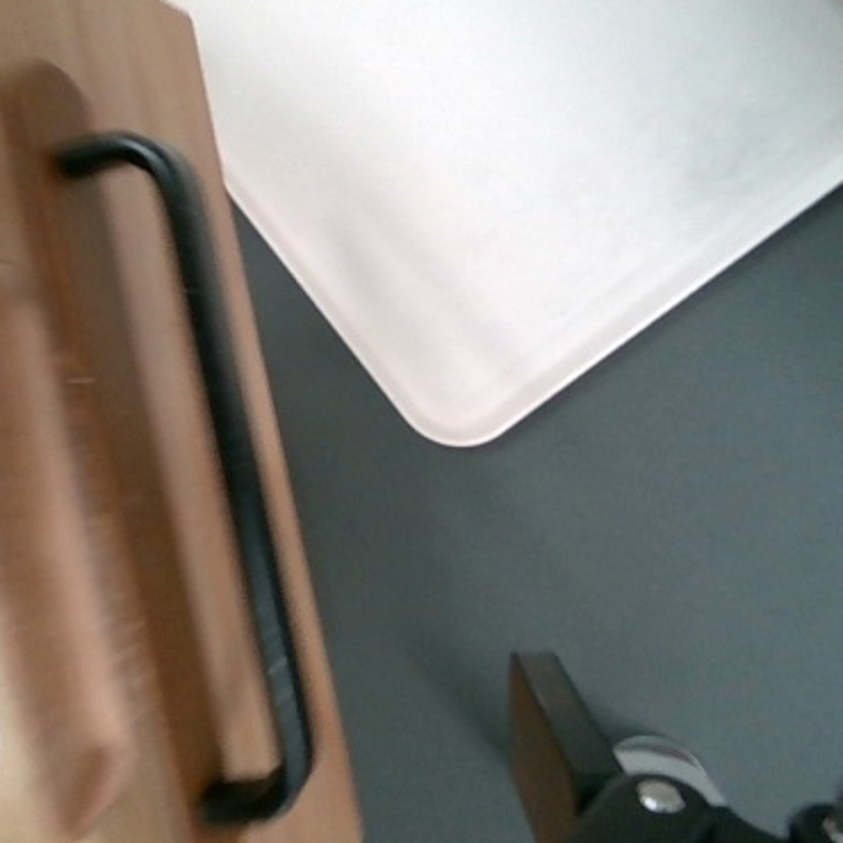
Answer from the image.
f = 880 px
1. Vertical misalignment, gripper frame, to the handle at (254, 798): how much and which way, in metres?
down: 0.055 meters
2. The handle at (254, 798): still ahead of the fingertips after they advance 0.07 meters in the direction they face? Reply YES or NO.
NO
